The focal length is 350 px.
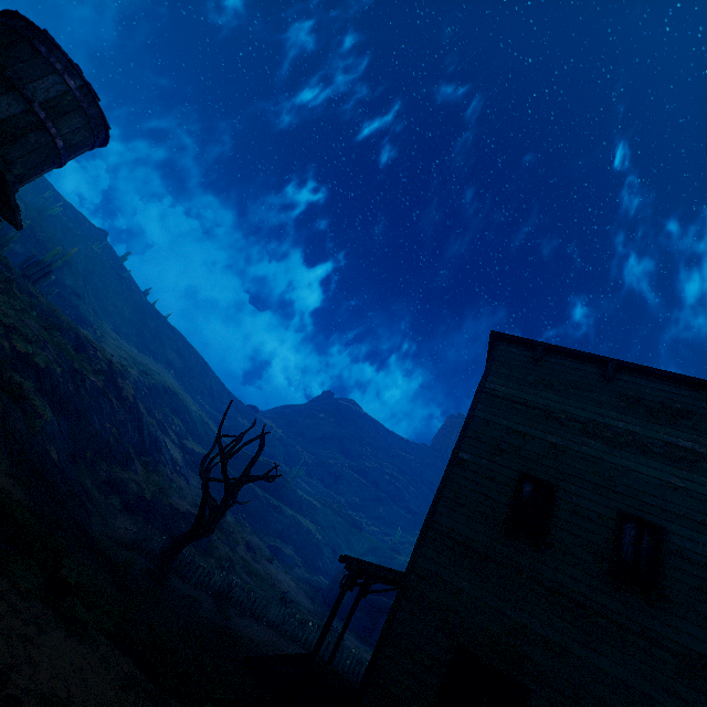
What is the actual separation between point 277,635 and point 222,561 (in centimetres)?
753

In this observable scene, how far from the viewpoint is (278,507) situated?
51688 millimetres

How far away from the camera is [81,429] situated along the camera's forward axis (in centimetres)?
1895

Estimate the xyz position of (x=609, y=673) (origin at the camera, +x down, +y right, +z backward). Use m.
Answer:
(5.63, 4.50, -6.23)

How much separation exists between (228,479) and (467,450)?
25.5 feet

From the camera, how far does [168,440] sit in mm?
39156

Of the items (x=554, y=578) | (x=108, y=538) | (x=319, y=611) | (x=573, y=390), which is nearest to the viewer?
(x=554, y=578)

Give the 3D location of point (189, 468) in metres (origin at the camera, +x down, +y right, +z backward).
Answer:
(13.70, -19.46, -41.94)

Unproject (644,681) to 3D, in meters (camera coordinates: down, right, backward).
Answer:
(5.65, 5.02, -6.10)

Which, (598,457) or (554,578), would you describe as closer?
(554,578)

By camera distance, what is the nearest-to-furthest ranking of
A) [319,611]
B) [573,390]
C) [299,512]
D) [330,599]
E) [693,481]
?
1. [693,481]
2. [573,390]
3. [319,611]
4. [330,599]
5. [299,512]

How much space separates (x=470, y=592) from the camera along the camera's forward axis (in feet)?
24.1

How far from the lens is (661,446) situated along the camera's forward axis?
8289mm

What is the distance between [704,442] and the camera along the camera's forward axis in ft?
26.8

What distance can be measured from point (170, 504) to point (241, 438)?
11801 mm

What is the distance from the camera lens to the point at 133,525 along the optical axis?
18016 millimetres

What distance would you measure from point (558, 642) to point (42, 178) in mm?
112339

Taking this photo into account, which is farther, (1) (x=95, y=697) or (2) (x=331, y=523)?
(2) (x=331, y=523)

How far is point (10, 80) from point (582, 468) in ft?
47.7

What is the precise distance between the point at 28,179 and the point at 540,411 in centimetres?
1344

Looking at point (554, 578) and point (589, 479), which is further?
point (589, 479)

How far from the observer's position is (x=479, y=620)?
7.02m

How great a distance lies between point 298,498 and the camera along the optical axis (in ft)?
207
